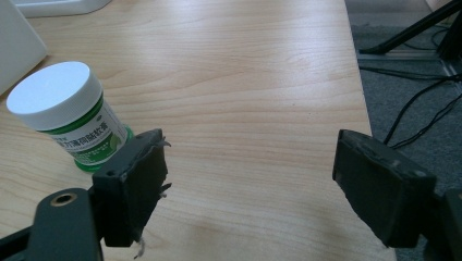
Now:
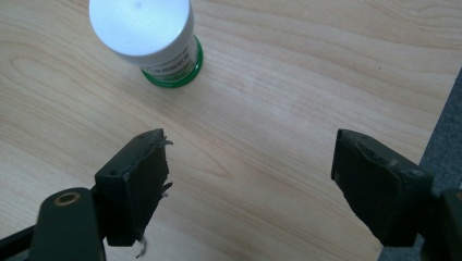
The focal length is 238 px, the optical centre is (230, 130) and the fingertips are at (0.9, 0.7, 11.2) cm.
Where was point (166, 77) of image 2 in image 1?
[90, 154]
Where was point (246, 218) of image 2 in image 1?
out of view
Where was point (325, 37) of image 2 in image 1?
[237, 98]
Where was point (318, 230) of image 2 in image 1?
out of view
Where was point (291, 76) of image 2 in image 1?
[216, 131]
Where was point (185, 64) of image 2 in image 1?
[107, 136]
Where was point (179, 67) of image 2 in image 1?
[99, 138]
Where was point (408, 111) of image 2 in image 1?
[337, 126]
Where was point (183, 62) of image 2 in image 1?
[102, 132]
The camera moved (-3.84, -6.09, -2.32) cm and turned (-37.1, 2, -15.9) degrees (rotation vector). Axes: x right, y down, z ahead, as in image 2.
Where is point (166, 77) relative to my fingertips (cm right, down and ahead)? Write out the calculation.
In image 1: (90, 154)
Lens distortion: small
Without the rotation = (90, 154) rotated by (37.1, -2, 15.9) degrees = (67, -71)
Disparity in y = -71 − 77 = -148 px
Pixels from centre = -71 − 130 = -201 px
Depth = (focal length × move down − pixels from centre × move ahead) / disparity = (238 × (-6.09) − (-201) × (-2.32)) / (-148) = (-1449.42 − 466.32) / (-148) = -1915.74 / (-148) = 12.9 cm
Right of the camera = (x − centre x) × depth / focal length = (166 − 230) × 12.9 / 238 = -3.5 cm
Down from the camera = (y − centre y) × depth / focal length = (77 − 130) × 12.9 / 238 = -2.9 cm
From the fingertips = (right, down, depth) − fingertips = (-3.5, -2.9, 12.9) − (0.9, 0.7, 11.2) = (-4.4, -3.6, 1.7) cm
Would closing now pinch that exact spot? no
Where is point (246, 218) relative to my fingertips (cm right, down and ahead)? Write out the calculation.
In image 1: out of view, so can't triangulate
Depth ≈ 14.1 cm
Right of the camera = (x − centre x) × depth / focal length = (246 − 230) × 14.1 / 238 = 0.9 cm
Down from the camera = (y − centre y) × depth / focal length = (218 − 130) × 14.1 / 238 = 5.2 cm
From the fingertips = (right, down, depth) − fingertips = (0.9, 5.2, 14.1) − (0.9, 0.7, 11.2) = (0.0, 4.5, 2.9) cm
Would closing now pinch that exact spot? no
